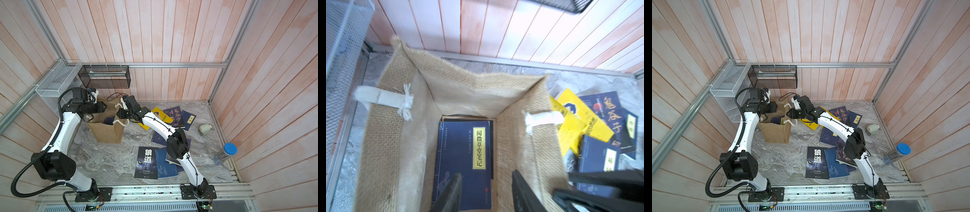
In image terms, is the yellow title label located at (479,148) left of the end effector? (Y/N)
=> Y
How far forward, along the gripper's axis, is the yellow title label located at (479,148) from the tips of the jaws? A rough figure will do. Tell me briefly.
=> 16 centimetres from the fingertips.
